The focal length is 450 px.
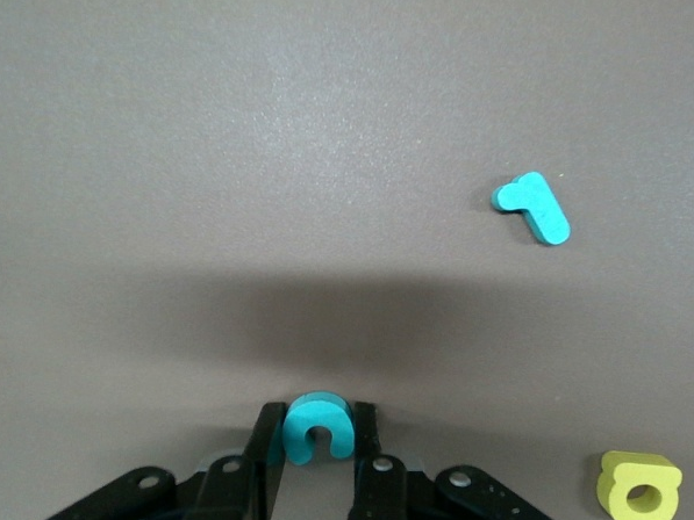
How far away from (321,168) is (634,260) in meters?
0.111

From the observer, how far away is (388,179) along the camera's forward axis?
0.149 metres

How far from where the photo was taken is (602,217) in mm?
152

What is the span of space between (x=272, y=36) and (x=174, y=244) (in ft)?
0.245

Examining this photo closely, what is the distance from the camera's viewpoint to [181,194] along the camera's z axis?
0.485ft

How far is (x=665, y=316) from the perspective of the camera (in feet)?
0.511

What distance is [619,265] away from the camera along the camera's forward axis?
0.504 feet

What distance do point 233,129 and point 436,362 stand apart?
0.341 ft

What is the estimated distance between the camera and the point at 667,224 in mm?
153

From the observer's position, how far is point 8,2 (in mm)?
141

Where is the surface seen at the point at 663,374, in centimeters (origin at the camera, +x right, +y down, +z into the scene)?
(11.1, 4.0, 15.8)

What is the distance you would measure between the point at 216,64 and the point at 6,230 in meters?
0.089

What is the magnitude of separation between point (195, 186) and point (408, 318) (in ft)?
0.274

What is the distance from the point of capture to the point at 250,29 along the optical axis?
0.471ft

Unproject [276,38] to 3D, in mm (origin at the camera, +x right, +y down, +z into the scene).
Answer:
(-23, -71, 144)

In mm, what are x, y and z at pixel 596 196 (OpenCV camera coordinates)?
(84, -21, 151)

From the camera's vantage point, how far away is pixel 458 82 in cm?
14.7

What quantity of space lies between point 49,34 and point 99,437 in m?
0.135
